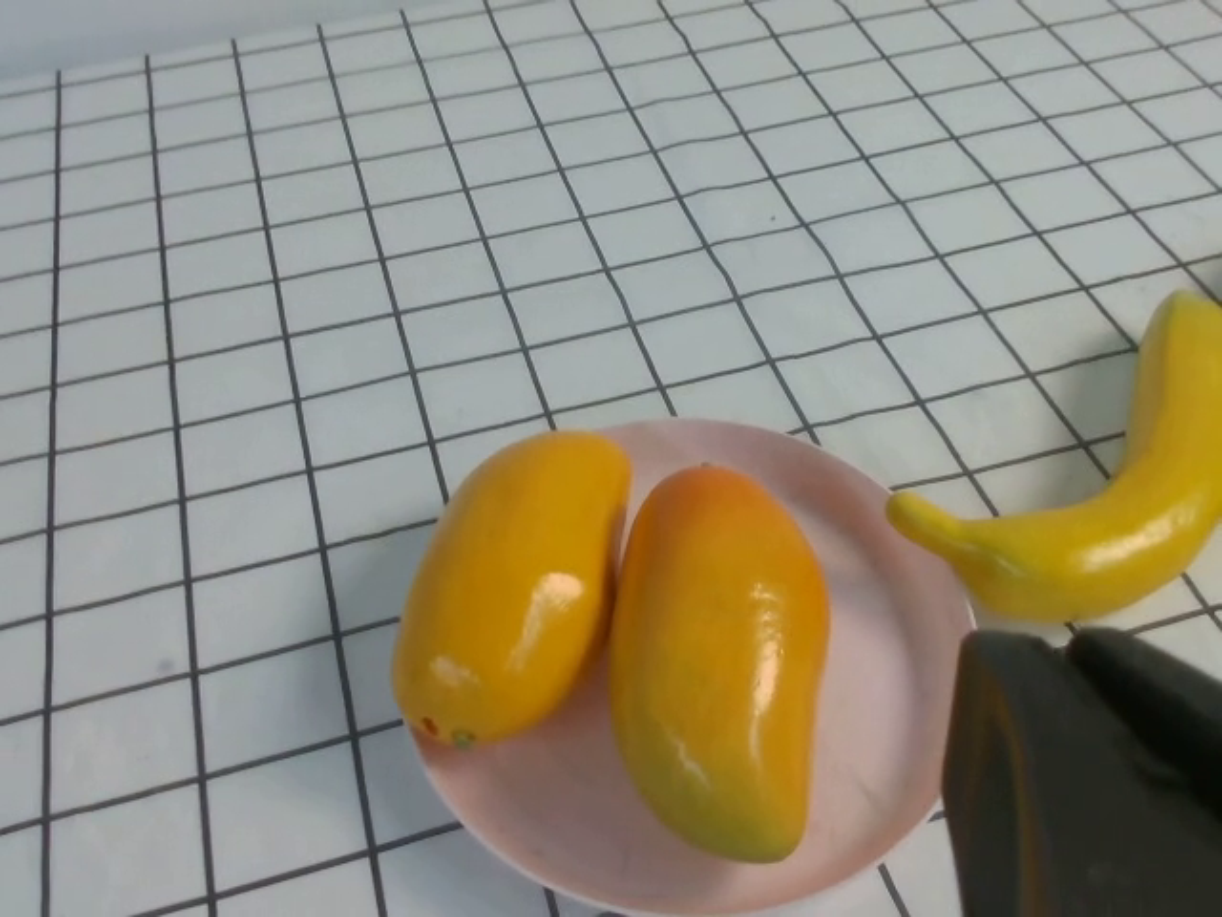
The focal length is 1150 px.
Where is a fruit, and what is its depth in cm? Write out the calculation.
Pixel: (718, 625)
Opposite edges: (694, 845), (738, 474)
Size in the image = sqrt((738 - 694)^2 + (845 - 474)^2) = 374 px
Actual size: about 11.2 cm
Depth = focal length * actual size / size in the image = 1150 * 11.2 / 374 = 34.4 cm
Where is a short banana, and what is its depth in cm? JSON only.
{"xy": [1079, 562], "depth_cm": 36.0}
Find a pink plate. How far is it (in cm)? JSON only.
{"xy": [548, 801], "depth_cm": 35.7}
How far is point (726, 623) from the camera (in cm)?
32.4
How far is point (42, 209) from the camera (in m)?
0.57
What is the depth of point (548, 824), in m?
0.35
